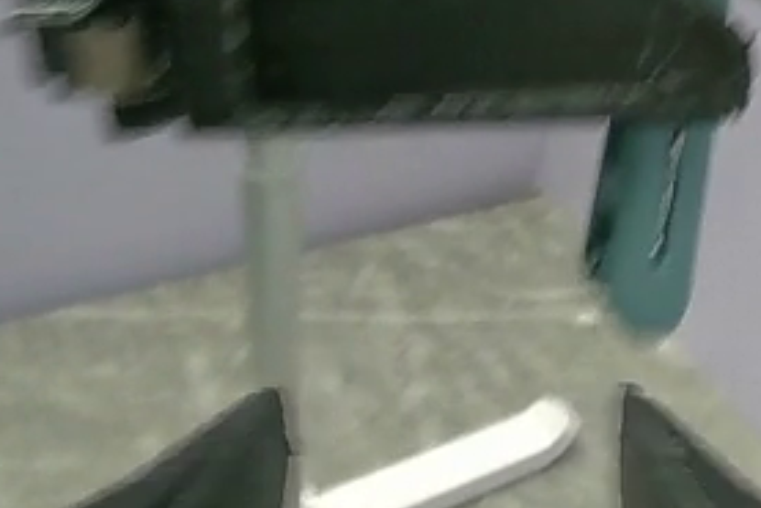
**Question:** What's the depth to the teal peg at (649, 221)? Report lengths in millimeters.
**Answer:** 176 millimeters.

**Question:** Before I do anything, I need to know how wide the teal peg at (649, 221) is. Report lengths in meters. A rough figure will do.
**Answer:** 0.02 meters.

